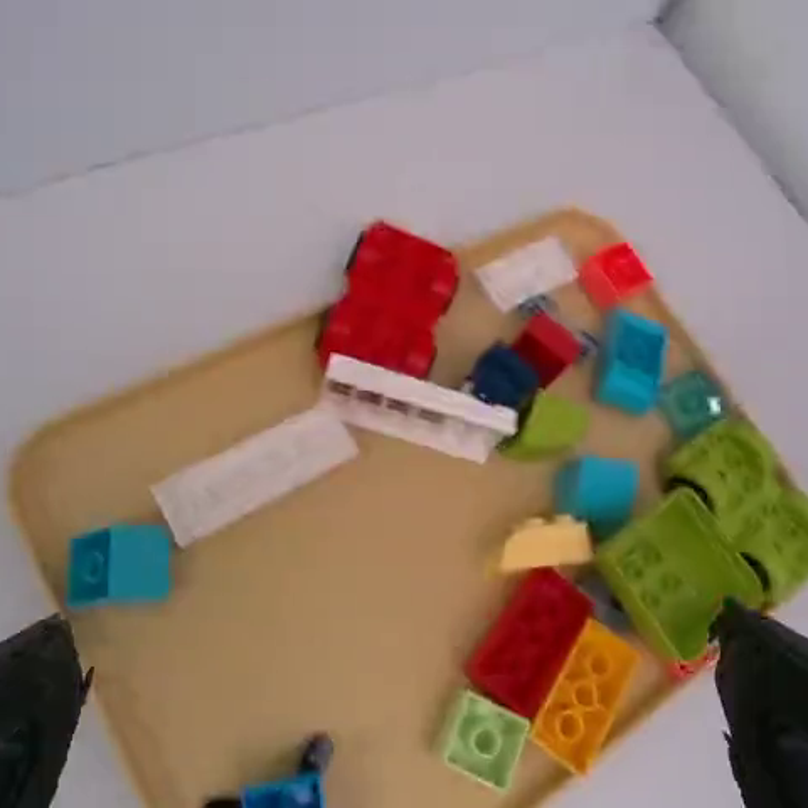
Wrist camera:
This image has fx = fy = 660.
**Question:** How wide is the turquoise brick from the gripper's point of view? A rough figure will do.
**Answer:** roughly 4 centimeters

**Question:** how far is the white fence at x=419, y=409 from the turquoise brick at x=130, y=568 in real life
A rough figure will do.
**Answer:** roughly 15 centimeters

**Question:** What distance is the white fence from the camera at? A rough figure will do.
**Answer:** roughly 34 centimeters

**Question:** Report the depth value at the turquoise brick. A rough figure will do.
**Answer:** roughly 28 centimeters

